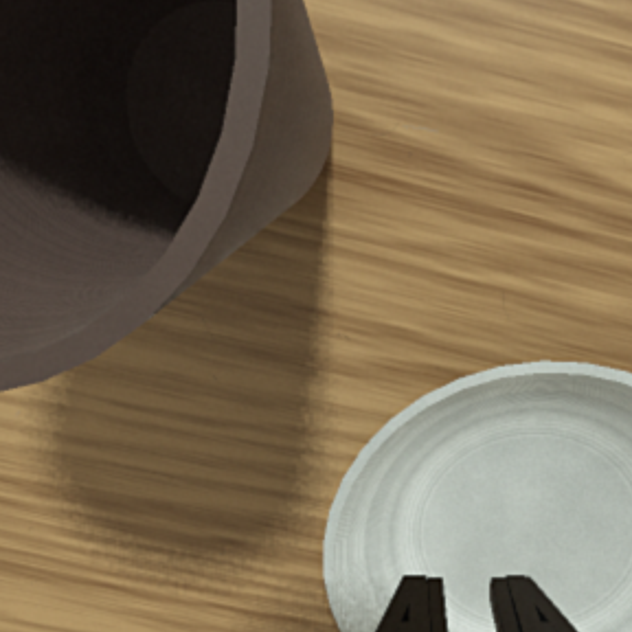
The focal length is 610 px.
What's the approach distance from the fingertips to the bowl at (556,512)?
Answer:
Around 0.088 meters forward.
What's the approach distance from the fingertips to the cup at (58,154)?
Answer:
Around 0.061 meters forward.
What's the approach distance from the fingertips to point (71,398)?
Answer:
Around 0.099 meters forward.
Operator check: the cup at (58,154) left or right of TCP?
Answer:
Looks like left.
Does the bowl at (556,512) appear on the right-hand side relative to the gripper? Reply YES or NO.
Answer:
YES.
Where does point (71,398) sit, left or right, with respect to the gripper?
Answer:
Going by the photo, left.
